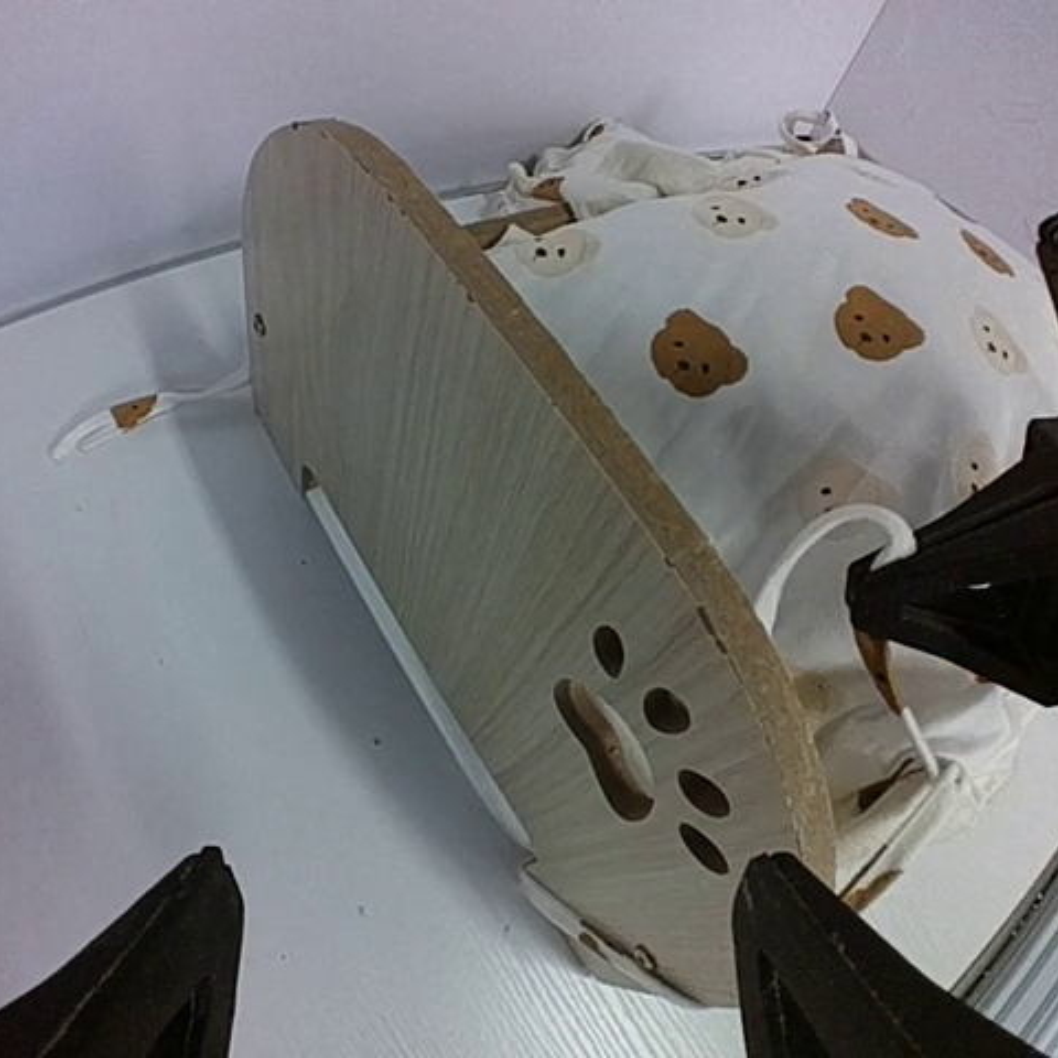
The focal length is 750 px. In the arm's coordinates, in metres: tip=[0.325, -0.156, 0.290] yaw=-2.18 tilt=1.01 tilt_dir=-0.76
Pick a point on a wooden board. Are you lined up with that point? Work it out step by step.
Wooden board: at (512, 527)
Where the gripper would land, going straight down: (366, 921)
Error right in the image ≈ 0.022 m
Error up in the image ≈ 0.106 m
Image right, in the arm's axes = (cos(yaw), sin(yaw)) = (cos(-2.18), sin(-2.18)) = (-0.572, -0.820)
Image up, in the arm's axes = (-sin(yaw), cos(yaw)) = (0.820, -0.572)
Move = error right * image right + error up * image up = 0.022 * (-0.572, -0.820) + 0.106 * (0.820, -0.572) = (0.074, -0.079) m
Goal = tip + move = (0.325, -0.156) + (0.074, -0.079) = (0.399, -0.235) m
Distance to move = sqrt(0.074^2 + (-0.079)^2) = 0.108 m
Lined up (within 0.02 m)? 0.108 >= 0.02, so no
